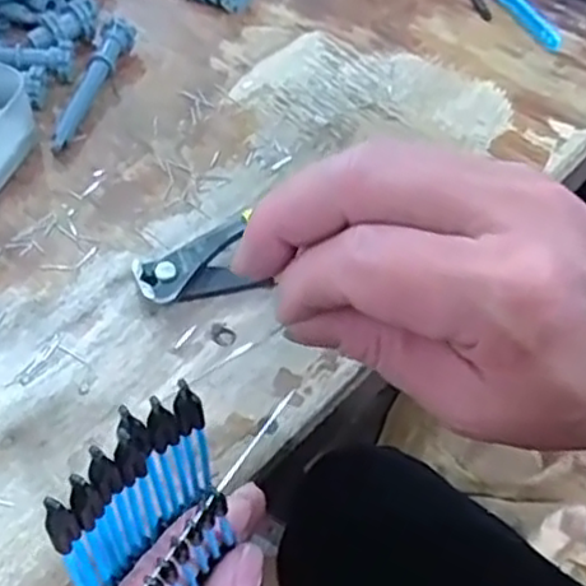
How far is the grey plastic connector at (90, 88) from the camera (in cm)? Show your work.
Endpoints: (124, 20), (58, 152)
Actual size ≈ 8.2 cm
Size in pixels = √((124 − 58)² + (152 − 20)²) = 148 px
Focal length ≈ 810 px
Distance = focal length × actual size ÷ size in pixels = 810 × 8.2 ÷ 148 = 44.9 cm
